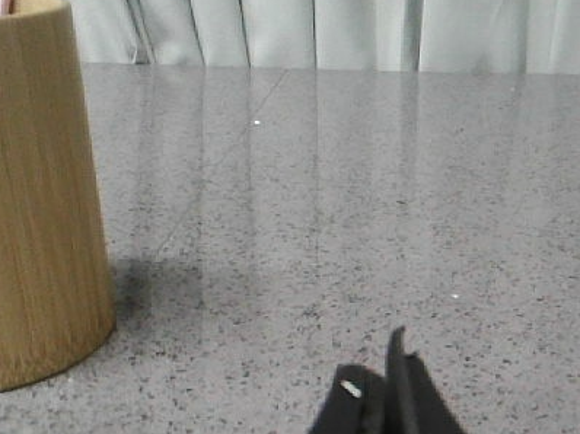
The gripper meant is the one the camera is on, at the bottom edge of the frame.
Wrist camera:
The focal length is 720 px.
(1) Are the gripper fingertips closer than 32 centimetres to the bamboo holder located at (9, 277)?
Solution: yes
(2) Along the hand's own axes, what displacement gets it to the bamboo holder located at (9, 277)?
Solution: left by 12.7 centimetres; down by 3.4 centimetres; forward by 12.7 centimetres
